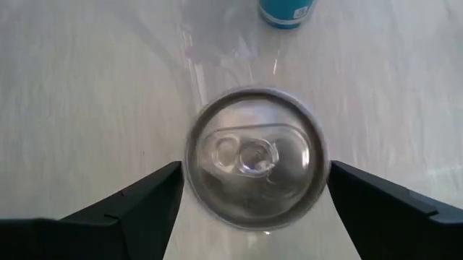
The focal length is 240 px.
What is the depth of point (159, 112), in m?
0.222
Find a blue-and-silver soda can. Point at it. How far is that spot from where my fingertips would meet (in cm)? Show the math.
Where the fingertips would meet: at (257, 170), depth: about 10.9 cm
Blue-and-silver soda can: at (283, 13), depth: about 19.2 cm
Forward = object depth - fingertip depth = 19.2 - 10.9 = 8.3 cm
Right of the fingertips: about 3.0 cm
Down from the fingertips: about -11.5 cm
Straight-line distance = sqrt(forward^2 + right^2 + down^2) = sqrt(8.3^2 + 3.0^2 + (-11.5)^2) = 14.5 cm
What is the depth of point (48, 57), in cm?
23.8
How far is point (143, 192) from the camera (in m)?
0.073
